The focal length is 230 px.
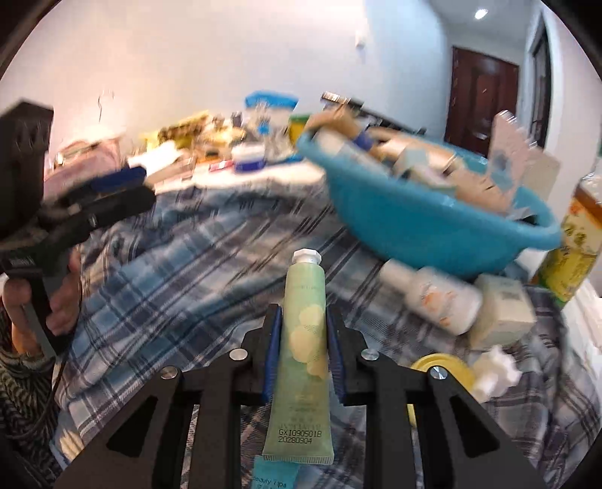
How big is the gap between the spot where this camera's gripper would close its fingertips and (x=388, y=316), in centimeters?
8.7

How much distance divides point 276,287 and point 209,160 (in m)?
0.472

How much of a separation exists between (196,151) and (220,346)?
1.796 ft

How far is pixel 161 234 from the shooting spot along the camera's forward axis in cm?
23.6

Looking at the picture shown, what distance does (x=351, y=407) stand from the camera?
0.383ft

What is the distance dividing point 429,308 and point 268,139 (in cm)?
43.2

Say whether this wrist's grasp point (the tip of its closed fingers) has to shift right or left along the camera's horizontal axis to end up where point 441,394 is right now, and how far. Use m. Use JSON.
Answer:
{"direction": "right", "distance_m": 0.043}

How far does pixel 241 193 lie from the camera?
0.914 feet

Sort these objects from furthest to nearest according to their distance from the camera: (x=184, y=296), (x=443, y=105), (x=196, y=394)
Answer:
(x=443, y=105), (x=184, y=296), (x=196, y=394)

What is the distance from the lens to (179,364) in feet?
0.456

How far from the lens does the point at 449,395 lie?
0.050m

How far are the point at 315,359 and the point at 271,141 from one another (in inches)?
17.93

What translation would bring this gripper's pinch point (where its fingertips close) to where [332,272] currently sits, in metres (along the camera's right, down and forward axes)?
(0.030, -0.017, 0.088)

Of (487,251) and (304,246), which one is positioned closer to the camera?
(487,251)

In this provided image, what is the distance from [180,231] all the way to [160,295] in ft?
0.258

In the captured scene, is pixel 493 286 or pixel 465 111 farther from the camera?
pixel 465 111

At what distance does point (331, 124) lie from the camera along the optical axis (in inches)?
8.30

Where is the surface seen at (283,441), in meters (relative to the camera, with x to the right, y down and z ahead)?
(-0.006, 0.071, 0.065)

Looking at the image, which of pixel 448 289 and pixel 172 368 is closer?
pixel 172 368

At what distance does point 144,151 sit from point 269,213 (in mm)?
493

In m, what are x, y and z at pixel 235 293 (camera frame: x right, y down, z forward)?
(-0.052, 0.034, 0.181)

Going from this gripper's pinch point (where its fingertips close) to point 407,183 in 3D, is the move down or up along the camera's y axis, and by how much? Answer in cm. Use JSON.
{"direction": "up", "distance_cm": 7.8}

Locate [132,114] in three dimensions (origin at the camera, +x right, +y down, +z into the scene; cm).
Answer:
(-50.7, -41.8, 47.1)

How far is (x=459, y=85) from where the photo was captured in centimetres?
226.5

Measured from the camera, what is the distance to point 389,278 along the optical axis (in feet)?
0.609

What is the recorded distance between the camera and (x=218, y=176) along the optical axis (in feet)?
1.416

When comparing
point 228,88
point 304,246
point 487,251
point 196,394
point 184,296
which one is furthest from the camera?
point 228,88
